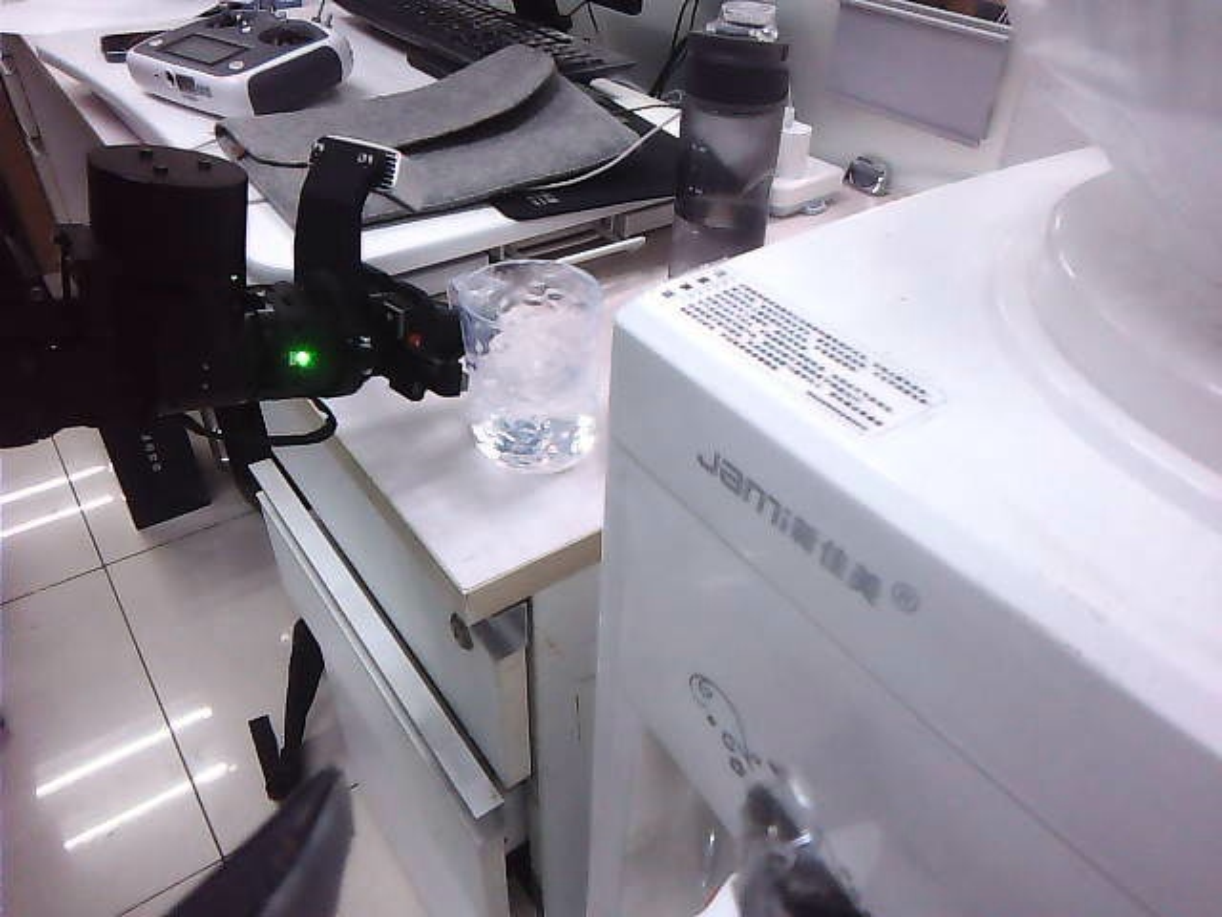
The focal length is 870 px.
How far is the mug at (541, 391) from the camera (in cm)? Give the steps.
Real span ≈ 11.9 cm
Edge pixels: (522, 261), (553, 472)
Apparent span = √((553 - 522)² + (472 - 261)²) = 213 px
Distance = focal length · real span / apparent span = 870 · 11.9 / 213 = 48.6 cm
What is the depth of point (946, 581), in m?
0.171
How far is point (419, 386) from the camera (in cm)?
47.5
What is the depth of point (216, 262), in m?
0.369
